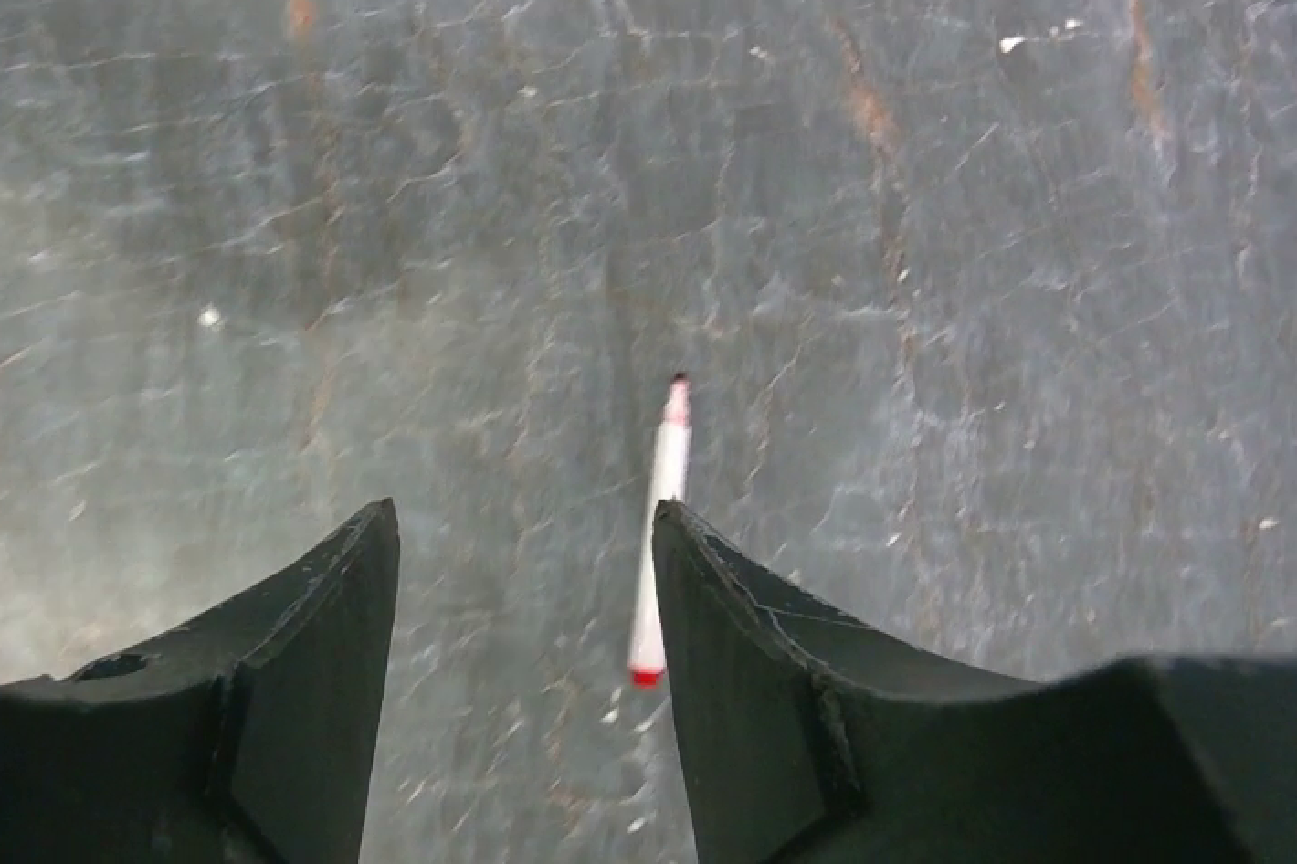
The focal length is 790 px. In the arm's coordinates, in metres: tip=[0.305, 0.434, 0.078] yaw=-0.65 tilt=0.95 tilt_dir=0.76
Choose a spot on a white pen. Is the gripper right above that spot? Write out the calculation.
White pen: pixel (671, 457)
Going straight down, the gripper lands at: (478, 501)
Error right in the picture ≈ 0.052 m
Error up in the picture ≈ 0.012 m
Picture right, in the arm's axes = (cos(yaw), sin(yaw)) = (cos(-0.65), sin(-0.65)) = (0.796, -0.605)
Picture up, in the arm's axes = (-sin(yaw), cos(yaw)) = (0.605, 0.796)
Move = error right · picture right + error up · picture up = 0.052 · (0.796, -0.605) + 0.012 · (0.605, 0.796) = (0.049, -0.022) m
New position = tip + move = (0.305, 0.434) + (0.049, -0.022) = (0.354, 0.412) m
Length of the move = √(0.049² + (-0.022)²) = 0.054 m
Lined up (within 0.02 m)? 0.054 ≥ 0.02, so no
